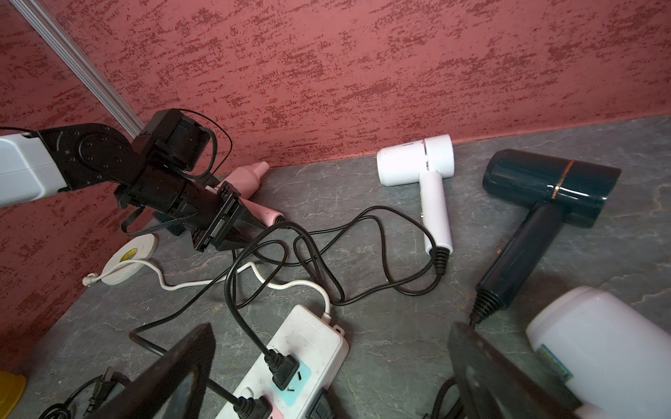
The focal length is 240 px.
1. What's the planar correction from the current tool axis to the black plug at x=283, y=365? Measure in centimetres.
left 5.0 and down 15.5
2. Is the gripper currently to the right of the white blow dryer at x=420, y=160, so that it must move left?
No.
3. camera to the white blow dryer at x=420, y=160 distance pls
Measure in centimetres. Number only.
37.7
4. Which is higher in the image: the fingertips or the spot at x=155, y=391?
The fingertips.
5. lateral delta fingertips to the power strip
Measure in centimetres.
left 3.0
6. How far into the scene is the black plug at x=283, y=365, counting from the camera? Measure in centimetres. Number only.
23.9
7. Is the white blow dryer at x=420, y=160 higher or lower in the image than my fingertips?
Higher.
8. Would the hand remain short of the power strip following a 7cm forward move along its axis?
Yes.
